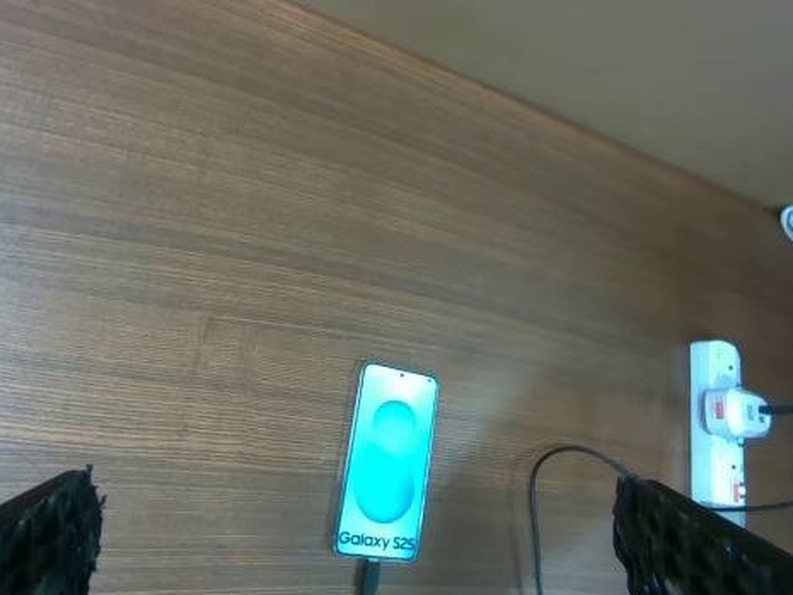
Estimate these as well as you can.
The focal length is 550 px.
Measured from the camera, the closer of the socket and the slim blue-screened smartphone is the slim blue-screened smartphone.
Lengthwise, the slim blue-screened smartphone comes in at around 5.7 in.
